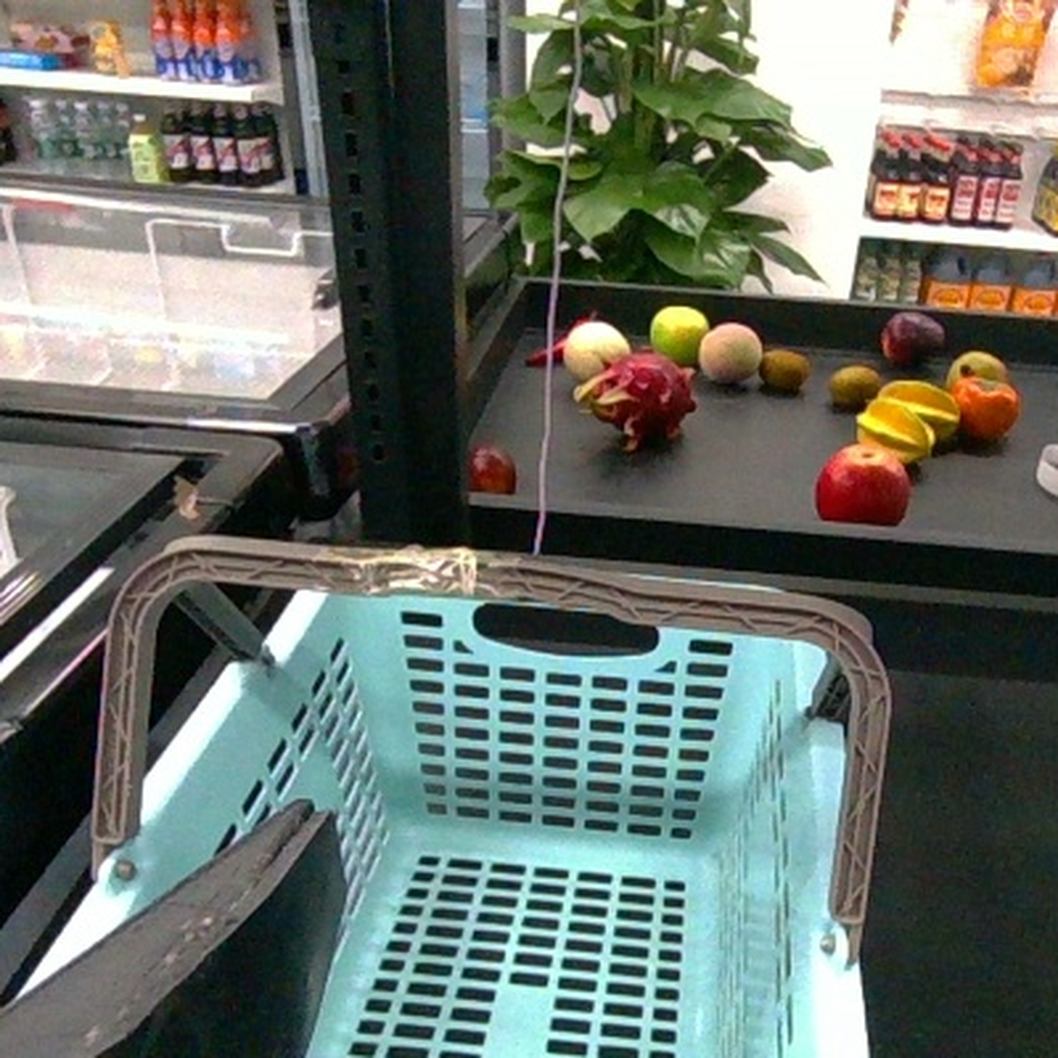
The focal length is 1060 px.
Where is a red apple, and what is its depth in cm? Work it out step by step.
Position in the image: (860, 482)
Endpoints: (819, 479), (911, 487)
Size in pixels = √((911 − 819)² + (487 − 479)²) = 92 px
Physical size ≈ 9.4 cm
Distance from the camera = focal length × physical size ÷ size in pixels = 1060 × 9.4 ÷ 92 = 108.3 cm
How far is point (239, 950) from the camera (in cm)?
8.0
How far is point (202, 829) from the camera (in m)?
0.44
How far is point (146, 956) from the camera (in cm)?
7.5
